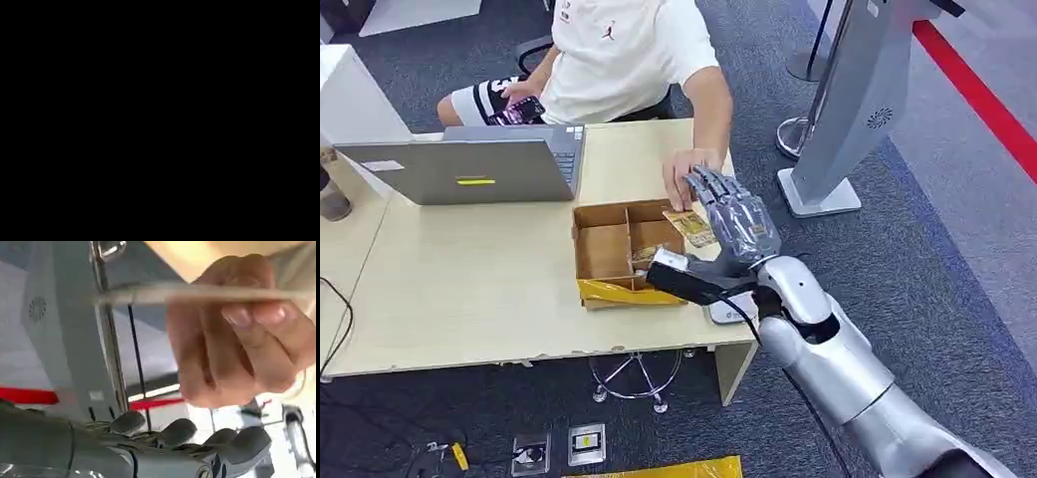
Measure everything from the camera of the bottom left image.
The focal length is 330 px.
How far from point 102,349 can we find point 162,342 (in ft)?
7.90

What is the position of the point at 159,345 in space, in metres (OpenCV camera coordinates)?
(0.022, -0.153, 3.758)

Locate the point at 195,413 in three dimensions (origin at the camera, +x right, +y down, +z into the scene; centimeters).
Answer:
(60.8, 85.2, 530.6)

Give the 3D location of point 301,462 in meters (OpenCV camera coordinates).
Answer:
(0.769, 0.548, 1.742)

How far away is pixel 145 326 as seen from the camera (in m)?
3.05

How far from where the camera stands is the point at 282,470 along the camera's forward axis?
4.98 metres

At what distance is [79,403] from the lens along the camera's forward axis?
105.8cm

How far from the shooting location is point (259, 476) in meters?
5.07

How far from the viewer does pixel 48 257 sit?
119.2 cm

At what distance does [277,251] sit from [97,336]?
794mm

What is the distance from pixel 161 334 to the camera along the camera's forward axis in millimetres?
3412

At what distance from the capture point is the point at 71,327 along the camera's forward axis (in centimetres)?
116.2

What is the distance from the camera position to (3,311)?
2281 mm

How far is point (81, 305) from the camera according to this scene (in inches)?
48.81

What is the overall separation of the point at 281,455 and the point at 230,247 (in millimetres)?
5072
